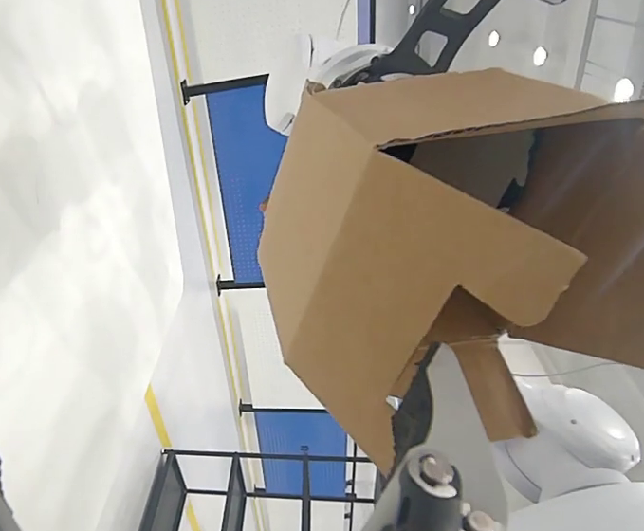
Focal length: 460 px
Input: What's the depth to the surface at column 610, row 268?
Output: 15.5 cm
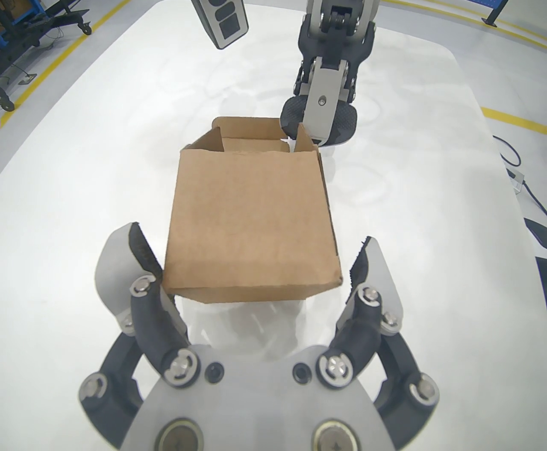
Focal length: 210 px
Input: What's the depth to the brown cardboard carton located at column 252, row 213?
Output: 10.5 cm
